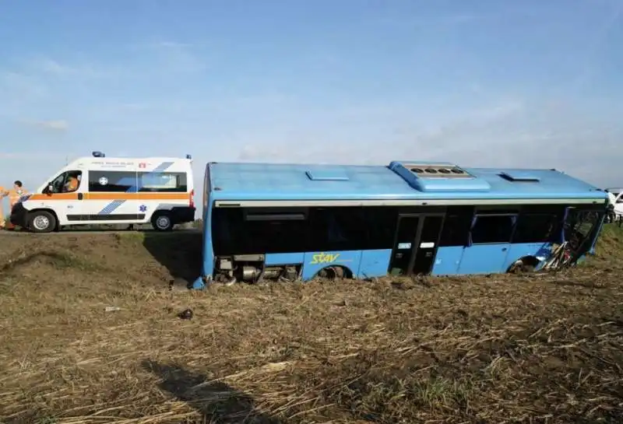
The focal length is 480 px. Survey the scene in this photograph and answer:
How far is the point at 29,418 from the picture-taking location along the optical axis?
4457 millimetres

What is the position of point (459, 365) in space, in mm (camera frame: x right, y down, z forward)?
(1789, 1850, 5773)

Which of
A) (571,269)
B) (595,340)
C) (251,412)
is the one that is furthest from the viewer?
(571,269)

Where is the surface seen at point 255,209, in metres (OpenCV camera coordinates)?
(-1.27, -0.05, 10.80)

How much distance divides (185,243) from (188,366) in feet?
30.9

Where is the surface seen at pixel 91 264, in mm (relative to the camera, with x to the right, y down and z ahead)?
(-5658, 1342, 12312)

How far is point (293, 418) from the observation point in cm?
448

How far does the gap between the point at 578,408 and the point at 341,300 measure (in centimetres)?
495

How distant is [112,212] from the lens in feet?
56.7

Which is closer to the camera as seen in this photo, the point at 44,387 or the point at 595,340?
the point at 44,387

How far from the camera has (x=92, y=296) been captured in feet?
31.7

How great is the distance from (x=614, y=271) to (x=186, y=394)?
13124 mm

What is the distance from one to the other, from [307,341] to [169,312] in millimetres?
2963

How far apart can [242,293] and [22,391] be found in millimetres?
5180

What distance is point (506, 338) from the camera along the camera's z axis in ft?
22.3

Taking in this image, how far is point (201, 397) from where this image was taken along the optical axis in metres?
4.88

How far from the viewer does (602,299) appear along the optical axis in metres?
9.41

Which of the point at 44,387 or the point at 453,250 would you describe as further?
the point at 453,250

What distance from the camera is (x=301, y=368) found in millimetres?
5688

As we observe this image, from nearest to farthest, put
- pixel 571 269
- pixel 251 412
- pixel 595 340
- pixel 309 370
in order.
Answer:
pixel 251 412, pixel 309 370, pixel 595 340, pixel 571 269

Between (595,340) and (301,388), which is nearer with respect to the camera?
(301,388)

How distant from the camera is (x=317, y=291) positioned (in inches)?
399

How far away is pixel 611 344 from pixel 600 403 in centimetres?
214
